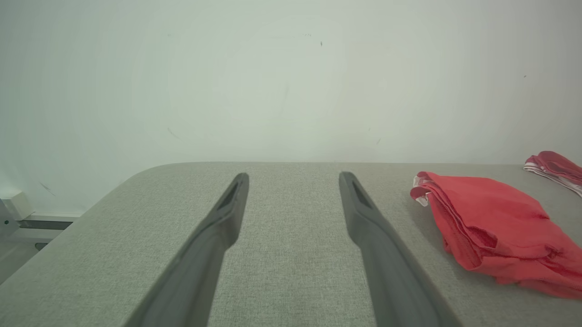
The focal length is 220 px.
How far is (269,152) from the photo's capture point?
2.114ft

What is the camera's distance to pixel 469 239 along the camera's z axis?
22.4cm

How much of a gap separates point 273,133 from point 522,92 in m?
0.712

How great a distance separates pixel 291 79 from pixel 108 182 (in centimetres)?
64.2

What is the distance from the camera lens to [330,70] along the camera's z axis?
0.557 m

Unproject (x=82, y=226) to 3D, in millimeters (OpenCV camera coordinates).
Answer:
(-304, 80, 306)

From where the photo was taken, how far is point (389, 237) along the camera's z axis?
0.074m

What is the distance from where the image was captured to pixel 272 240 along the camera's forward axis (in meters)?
0.266

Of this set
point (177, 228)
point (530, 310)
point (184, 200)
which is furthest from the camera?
point (184, 200)

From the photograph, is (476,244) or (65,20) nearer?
(476,244)

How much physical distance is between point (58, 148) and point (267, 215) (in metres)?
0.745

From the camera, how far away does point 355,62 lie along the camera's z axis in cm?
55.0

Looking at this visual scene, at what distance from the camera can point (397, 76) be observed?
566 millimetres

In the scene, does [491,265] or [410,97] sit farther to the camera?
[410,97]

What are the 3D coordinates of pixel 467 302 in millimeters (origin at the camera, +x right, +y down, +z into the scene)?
(170, 126, 203)

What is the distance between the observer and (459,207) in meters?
0.252

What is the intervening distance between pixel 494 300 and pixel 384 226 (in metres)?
0.234

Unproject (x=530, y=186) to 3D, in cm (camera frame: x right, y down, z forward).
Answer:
(45.7, 2.7, 39.9)

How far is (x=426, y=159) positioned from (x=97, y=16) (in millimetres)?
954

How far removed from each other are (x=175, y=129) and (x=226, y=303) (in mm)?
539

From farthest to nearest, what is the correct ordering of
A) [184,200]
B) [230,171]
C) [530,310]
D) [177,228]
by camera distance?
[230,171] > [184,200] > [177,228] > [530,310]

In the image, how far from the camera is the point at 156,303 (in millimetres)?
51

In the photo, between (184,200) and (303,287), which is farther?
(184,200)
